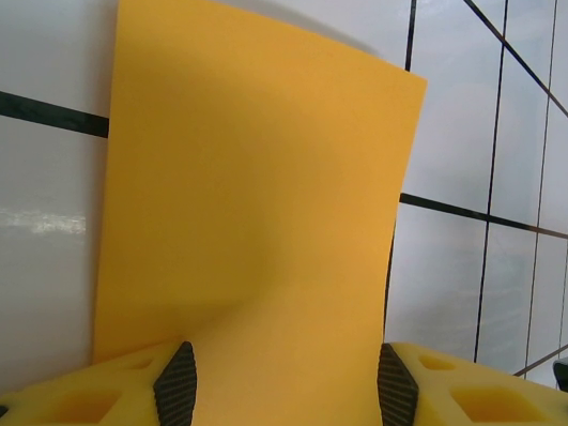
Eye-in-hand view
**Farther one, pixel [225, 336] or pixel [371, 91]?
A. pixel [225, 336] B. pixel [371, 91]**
B. pixel [371, 91]

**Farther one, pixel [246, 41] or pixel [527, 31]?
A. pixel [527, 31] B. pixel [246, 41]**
A. pixel [527, 31]

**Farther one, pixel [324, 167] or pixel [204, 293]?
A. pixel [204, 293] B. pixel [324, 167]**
B. pixel [324, 167]

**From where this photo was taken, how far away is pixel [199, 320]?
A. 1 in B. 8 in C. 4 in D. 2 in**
C. 4 in

